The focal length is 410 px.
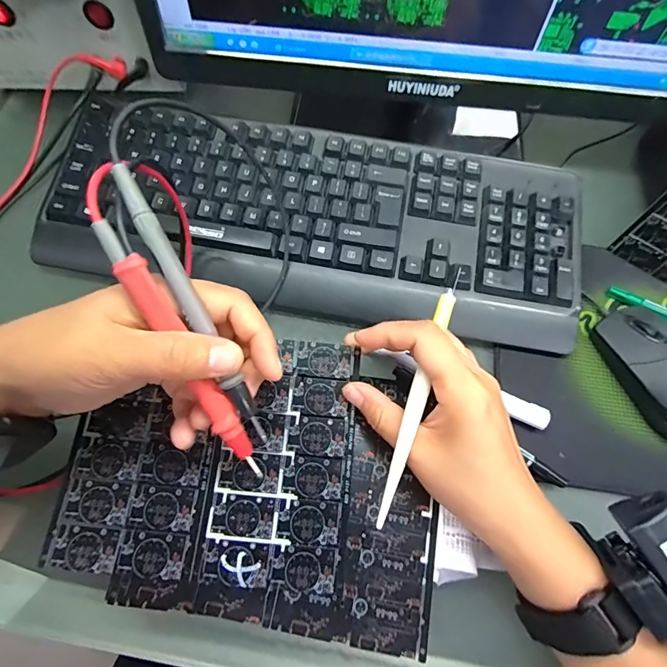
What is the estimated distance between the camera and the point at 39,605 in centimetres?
25.3

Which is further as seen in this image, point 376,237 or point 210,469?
point 376,237

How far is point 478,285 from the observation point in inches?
12.42

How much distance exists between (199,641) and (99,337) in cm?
20.4

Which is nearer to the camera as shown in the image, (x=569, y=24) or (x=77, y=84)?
(x=569, y=24)

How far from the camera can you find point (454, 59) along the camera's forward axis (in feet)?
1.017

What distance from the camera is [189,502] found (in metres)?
0.234

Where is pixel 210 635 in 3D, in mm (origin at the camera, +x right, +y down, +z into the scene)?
(-76, 188, 252)

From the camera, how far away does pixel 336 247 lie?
0.320 metres

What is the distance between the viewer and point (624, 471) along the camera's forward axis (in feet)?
0.960

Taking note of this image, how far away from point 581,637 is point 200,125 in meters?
0.425

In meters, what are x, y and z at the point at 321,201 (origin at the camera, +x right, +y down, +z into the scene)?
(-0.010, -0.107, 0.330)

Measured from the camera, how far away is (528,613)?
0.728ft

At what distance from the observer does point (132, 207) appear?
18.3 centimetres

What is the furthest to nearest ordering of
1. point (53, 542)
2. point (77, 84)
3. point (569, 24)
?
point (77, 84) → point (569, 24) → point (53, 542)

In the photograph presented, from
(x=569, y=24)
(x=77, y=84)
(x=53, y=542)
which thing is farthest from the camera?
(x=77, y=84)

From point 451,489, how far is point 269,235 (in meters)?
0.223

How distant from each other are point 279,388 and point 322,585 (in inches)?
4.42

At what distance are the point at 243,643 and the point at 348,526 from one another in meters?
0.103

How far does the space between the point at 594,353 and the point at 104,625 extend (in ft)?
1.289

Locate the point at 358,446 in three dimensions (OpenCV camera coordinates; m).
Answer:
(0.015, 0.070, 0.251)

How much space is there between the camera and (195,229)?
318 millimetres
